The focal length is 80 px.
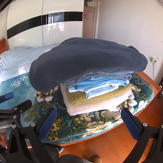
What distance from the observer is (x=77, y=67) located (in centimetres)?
15.5

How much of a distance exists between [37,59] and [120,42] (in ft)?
8.09

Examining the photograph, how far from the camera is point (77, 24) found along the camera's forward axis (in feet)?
5.26

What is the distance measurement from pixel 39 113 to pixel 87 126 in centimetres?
24.3

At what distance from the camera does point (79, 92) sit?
0.776ft

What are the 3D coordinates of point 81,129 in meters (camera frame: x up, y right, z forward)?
(-0.196, -0.003, 0.271)

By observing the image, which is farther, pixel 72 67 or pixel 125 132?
pixel 125 132

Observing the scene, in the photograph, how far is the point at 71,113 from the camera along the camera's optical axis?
0.26 metres

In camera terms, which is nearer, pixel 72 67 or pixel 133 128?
pixel 133 128

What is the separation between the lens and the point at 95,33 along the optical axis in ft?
10.19

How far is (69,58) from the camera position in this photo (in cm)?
15.5

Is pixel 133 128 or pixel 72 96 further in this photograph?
pixel 72 96

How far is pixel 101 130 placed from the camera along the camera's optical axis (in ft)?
0.97

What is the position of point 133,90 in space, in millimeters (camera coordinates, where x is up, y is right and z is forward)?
(-57, 338, 422)

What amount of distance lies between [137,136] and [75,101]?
194 mm

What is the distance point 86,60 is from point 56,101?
30.2 cm

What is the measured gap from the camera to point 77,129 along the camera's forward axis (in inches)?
10.71

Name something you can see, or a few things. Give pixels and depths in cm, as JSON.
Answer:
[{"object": "floral blanket", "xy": [76, 125], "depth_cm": 28.4}]
